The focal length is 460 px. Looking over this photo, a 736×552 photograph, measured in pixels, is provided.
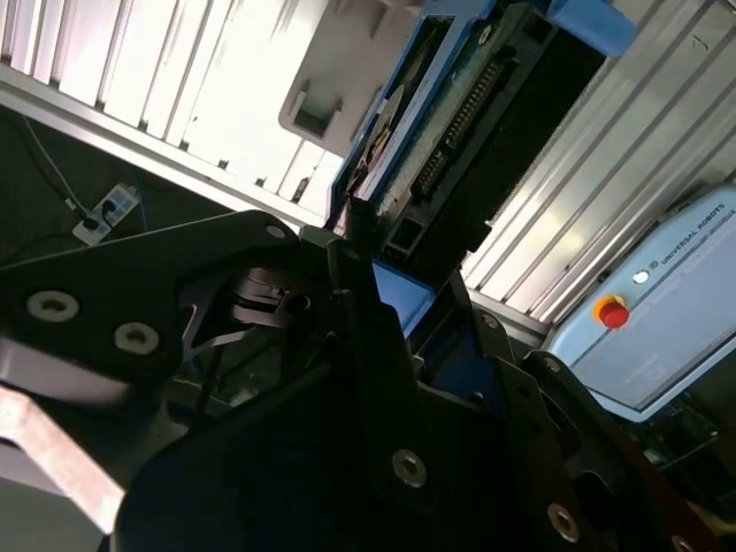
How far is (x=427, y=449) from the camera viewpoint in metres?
0.07

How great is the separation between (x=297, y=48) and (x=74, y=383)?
400 millimetres

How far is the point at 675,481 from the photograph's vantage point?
1.96 meters

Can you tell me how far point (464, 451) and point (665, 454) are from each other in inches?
91.94

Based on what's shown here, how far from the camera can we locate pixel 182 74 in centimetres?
40.7

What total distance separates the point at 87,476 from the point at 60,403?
0.038 ft

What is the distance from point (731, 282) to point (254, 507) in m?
0.63

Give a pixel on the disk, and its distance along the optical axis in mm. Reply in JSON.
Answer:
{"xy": [460, 102], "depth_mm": 120}

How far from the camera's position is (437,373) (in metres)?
0.13

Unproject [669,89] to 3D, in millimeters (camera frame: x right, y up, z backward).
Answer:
(293, 177, -434)

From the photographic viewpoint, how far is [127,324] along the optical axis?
2.78 inches

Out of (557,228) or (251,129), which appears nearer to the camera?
(251,129)

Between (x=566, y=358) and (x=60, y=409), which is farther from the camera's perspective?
(x=566, y=358)

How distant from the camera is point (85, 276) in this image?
0.07 m

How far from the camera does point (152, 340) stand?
2.75 inches

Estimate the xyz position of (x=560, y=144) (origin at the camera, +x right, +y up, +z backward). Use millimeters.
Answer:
(196, 130, -457)

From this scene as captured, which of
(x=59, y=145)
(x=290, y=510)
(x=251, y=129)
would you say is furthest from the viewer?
(x=59, y=145)

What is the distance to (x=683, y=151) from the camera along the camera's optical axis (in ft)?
1.53
